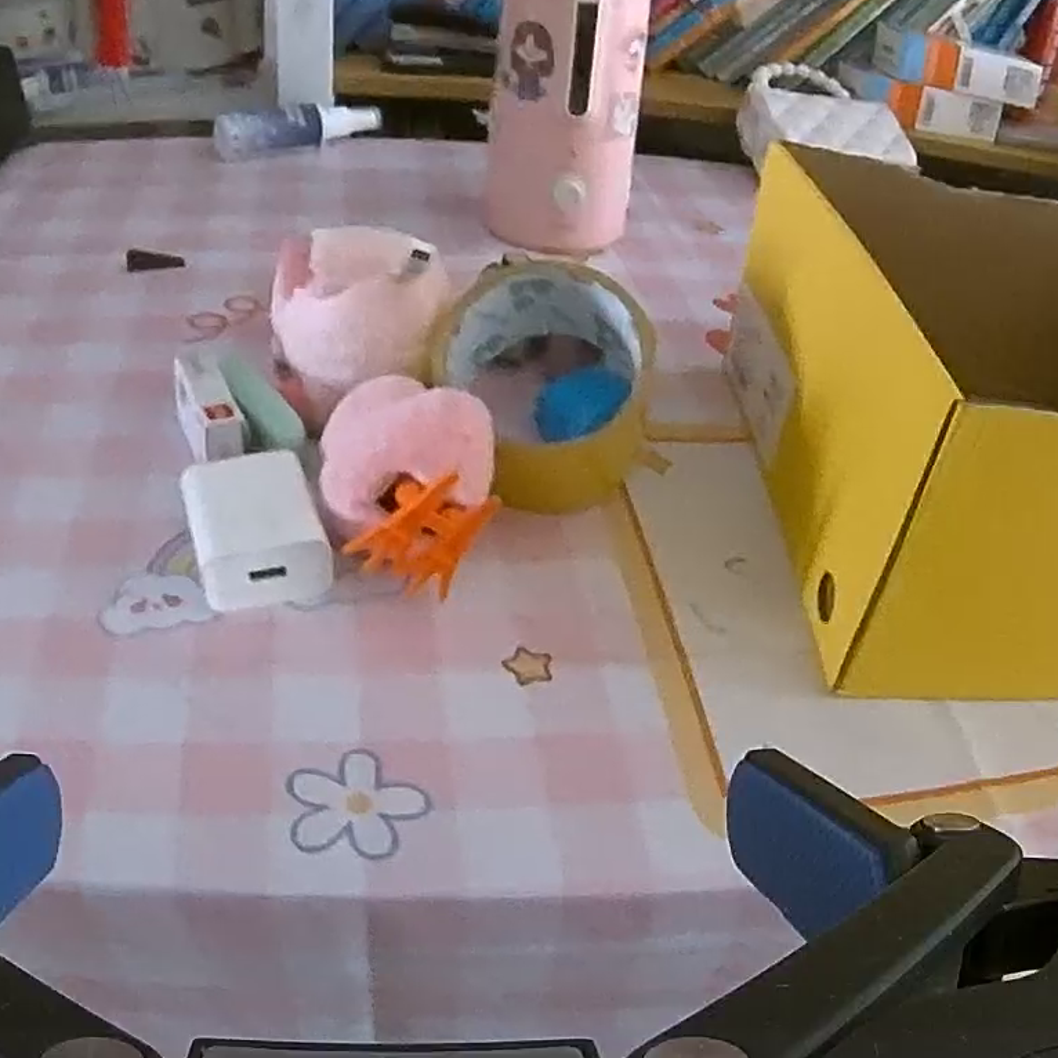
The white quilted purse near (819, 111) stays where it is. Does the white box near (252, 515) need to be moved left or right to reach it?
Right.
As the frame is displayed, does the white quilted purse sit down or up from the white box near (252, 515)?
Up.
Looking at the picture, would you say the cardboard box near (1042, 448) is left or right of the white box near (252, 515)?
Right.
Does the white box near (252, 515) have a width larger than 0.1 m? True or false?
False.
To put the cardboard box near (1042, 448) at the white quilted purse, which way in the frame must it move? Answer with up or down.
Up.
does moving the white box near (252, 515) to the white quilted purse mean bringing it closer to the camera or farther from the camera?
Farther.
